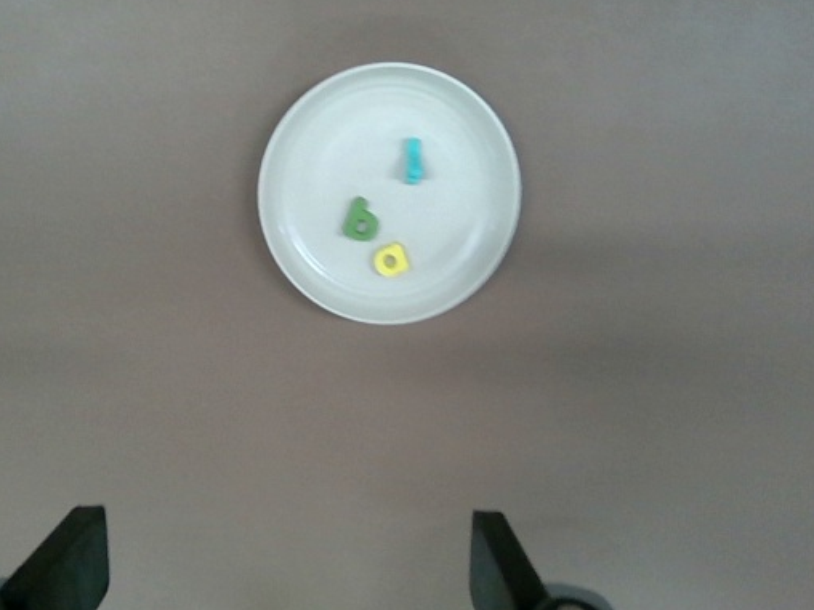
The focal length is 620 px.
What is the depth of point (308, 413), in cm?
54.7
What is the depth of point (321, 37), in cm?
45.8
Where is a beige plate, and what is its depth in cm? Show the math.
Location: (300, 256)
Opposite edges: (257, 194), (519, 194)
Apparent span = 519 - 257 = 262 px
Physical span ≈ 19.9 cm
Depth = focal length · physical span / apparent span = 620 · 19.9 / 262 = 47.1 cm
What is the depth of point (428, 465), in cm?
56.2
